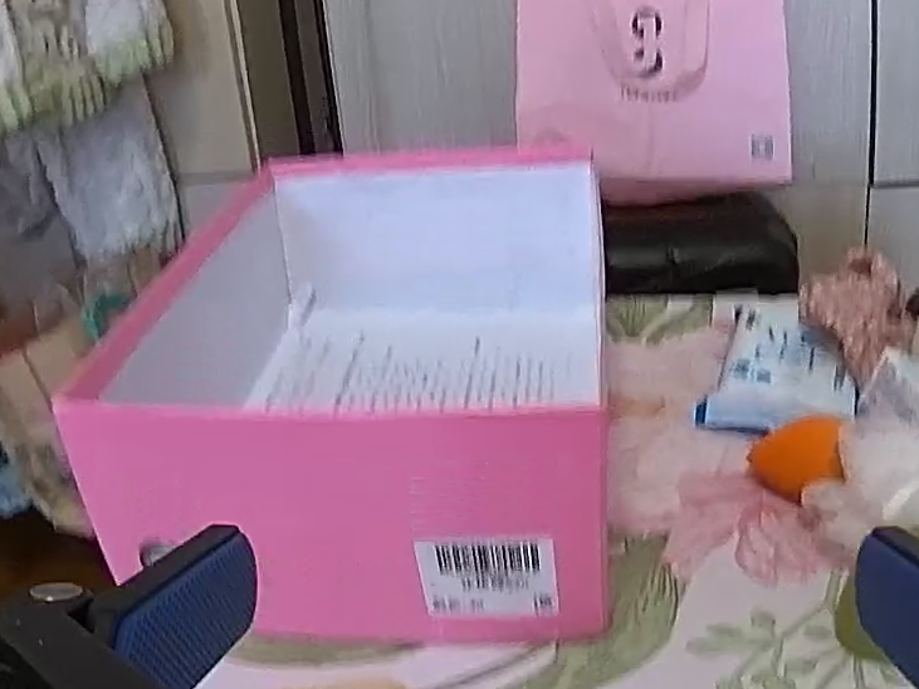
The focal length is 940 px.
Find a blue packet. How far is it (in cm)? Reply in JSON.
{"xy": [770, 365], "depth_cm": 49.3}
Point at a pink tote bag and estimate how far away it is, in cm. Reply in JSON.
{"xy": [654, 93], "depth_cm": 105.2}
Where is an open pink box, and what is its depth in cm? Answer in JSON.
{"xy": [348, 470], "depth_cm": 31.3}
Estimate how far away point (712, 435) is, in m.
0.474
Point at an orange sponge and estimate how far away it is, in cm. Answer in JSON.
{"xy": [801, 450], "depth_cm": 40.9}
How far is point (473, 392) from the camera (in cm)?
51.6
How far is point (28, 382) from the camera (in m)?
1.078
